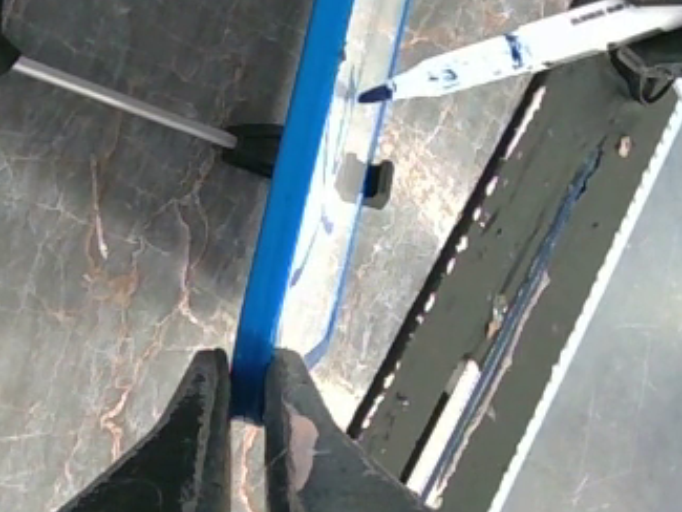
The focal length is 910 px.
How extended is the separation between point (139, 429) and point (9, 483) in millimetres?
50

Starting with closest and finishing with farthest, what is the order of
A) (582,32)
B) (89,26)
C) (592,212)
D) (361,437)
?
(582,32) → (89,26) → (361,437) → (592,212)

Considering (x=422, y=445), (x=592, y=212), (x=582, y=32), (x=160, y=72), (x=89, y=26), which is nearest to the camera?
(x=582, y=32)

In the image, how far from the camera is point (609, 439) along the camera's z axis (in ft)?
1.833

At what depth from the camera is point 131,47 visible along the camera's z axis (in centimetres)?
29.0

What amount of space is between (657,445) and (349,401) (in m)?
0.300

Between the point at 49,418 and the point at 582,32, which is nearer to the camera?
the point at 582,32

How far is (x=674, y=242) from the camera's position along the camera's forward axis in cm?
58.5

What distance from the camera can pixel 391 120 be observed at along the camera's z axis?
1.263 ft

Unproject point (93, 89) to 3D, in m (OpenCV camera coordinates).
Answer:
(-0.079, -0.053, 0.280)

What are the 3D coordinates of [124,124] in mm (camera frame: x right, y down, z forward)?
(-71, -43, 293)

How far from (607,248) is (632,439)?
0.444 feet

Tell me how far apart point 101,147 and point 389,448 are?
0.202 meters

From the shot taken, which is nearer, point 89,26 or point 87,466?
point 89,26

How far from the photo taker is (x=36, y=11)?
10.45 inches

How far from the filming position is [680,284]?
1.969 feet

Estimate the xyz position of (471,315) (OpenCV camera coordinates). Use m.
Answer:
(0.061, 0.029, 0.445)

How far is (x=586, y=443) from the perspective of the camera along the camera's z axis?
1.770 ft

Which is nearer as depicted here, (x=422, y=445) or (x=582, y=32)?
(x=582, y=32)

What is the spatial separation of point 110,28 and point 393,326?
187 mm

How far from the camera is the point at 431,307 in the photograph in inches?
16.61

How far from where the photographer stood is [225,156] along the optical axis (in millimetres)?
324

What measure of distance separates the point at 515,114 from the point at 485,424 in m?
0.155
